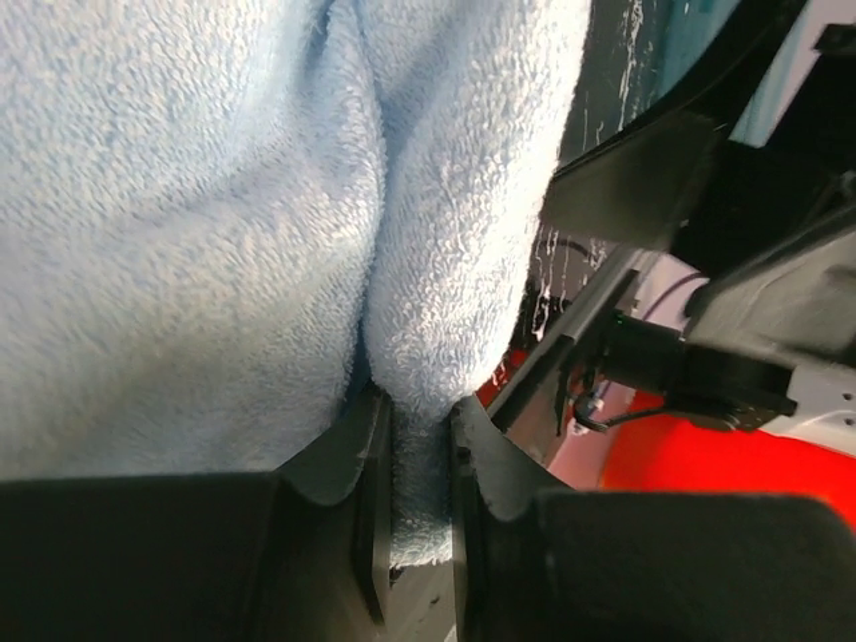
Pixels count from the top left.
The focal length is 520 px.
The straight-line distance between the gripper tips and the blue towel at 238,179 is 0.08 metres.
